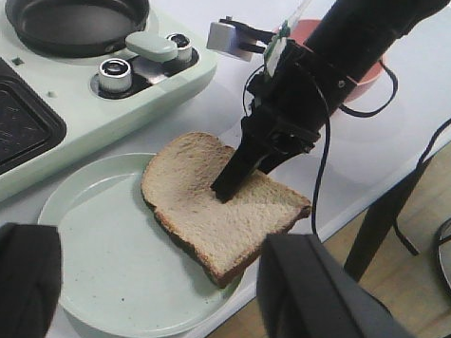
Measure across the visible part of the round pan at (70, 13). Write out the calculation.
True span ≈ 16.0 cm
Opposite edges: (6, 13), (147, 13)
Span in pixels = 147 − 6 = 141 px
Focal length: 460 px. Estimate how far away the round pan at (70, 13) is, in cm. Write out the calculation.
Distance = focal length × true span / span in pixels = 460 × 16.0 / 141 = 52.2 cm
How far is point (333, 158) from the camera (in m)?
0.509
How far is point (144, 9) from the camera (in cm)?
55.7
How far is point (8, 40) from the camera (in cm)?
52.3
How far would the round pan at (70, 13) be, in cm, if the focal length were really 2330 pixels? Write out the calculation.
Distance = focal length × true span / span in pixels = 2330 × 16.0 / 141 = 264.4 cm
